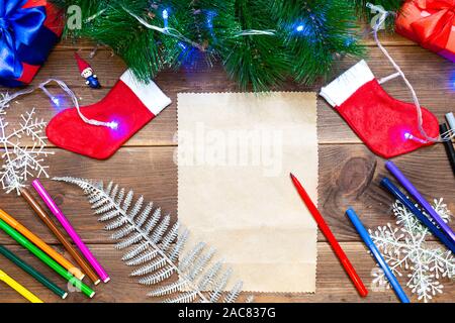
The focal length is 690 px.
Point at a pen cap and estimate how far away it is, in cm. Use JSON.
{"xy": [358, 225], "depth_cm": 71.2}
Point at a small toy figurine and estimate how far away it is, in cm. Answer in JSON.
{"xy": [87, 73], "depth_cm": 71.9}
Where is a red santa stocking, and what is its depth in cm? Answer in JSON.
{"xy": [111, 112], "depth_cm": 72.9}
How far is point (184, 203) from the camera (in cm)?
72.5
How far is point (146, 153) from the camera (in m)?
0.729
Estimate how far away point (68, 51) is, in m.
0.733
